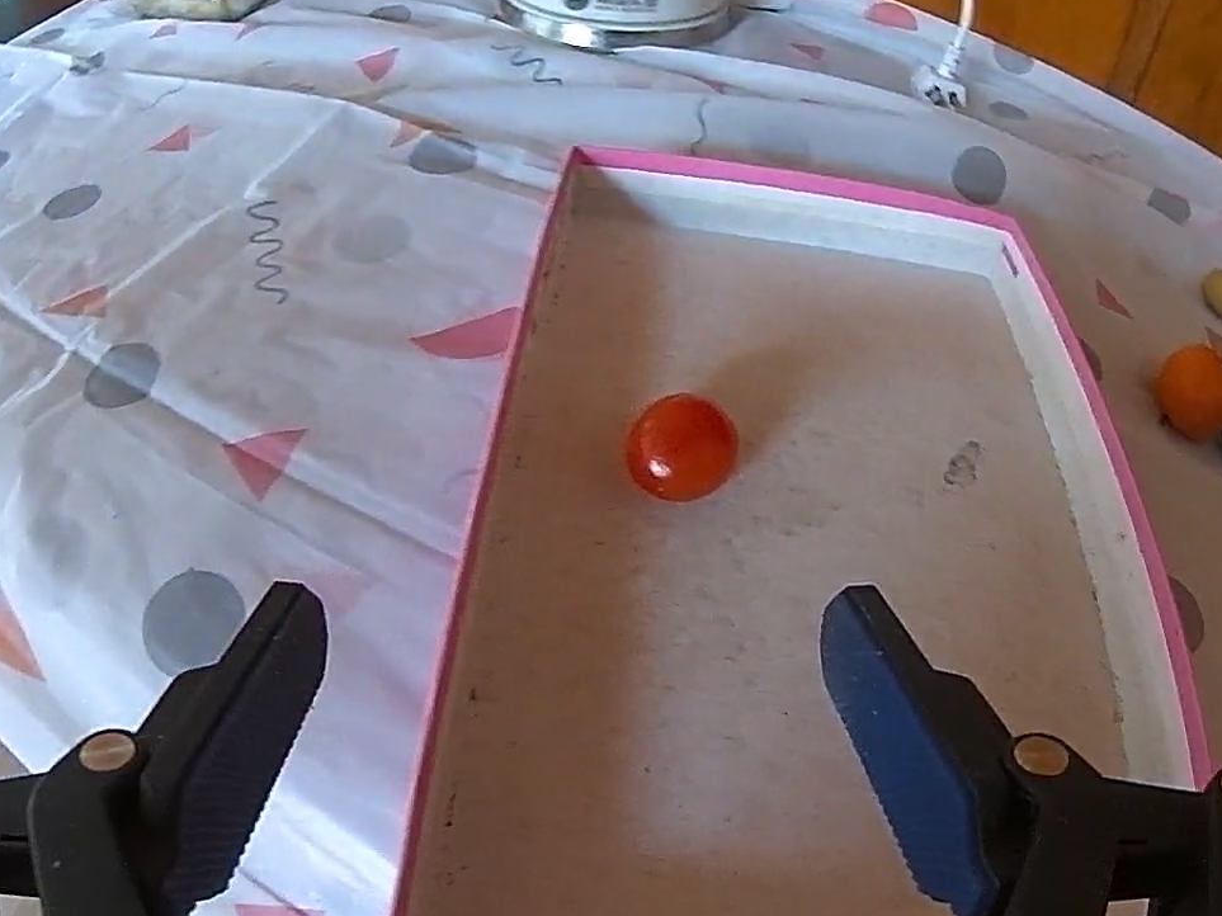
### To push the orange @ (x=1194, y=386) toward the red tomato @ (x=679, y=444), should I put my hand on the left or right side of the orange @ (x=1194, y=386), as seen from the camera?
right

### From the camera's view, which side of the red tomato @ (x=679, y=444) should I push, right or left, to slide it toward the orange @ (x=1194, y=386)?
left

